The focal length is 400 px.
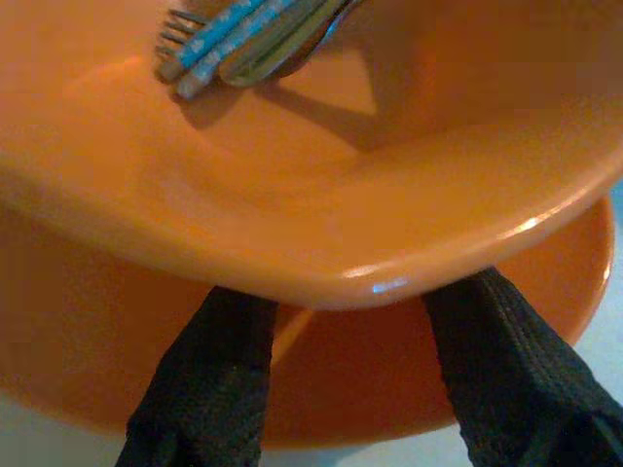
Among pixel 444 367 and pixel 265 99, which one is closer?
pixel 444 367

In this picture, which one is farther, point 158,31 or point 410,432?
point 158,31

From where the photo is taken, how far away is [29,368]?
82mm

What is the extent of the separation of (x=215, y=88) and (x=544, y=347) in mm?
114

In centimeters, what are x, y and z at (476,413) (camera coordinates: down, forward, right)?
(3.0, 6.7, 2.8)

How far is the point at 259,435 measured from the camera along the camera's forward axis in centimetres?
7.3

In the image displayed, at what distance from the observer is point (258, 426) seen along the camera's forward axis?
7.2cm

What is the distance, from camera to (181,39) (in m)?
0.125

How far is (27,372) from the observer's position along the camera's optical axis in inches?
3.23

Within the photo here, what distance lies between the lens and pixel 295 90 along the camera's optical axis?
0.423 ft

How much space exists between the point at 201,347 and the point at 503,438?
1.98 inches

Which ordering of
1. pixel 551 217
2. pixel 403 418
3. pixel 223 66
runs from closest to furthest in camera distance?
pixel 551 217 < pixel 403 418 < pixel 223 66

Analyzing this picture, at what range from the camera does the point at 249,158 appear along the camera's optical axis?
0.119 m

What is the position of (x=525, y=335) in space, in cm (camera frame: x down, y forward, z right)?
(1.5, 6.3, 3.4)

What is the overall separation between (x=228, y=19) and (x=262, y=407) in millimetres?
110

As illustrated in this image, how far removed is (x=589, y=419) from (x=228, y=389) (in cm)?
5.2

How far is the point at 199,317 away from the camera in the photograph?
0.235 feet

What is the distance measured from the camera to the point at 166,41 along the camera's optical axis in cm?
12.4

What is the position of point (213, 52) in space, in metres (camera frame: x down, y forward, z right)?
(-0.057, 0.119, -0.031)

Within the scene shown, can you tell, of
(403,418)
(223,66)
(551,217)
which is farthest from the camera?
(223,66)

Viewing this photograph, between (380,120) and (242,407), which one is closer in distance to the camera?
(242,407)

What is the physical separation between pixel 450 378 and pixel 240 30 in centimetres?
11.1

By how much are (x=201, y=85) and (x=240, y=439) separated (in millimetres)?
100
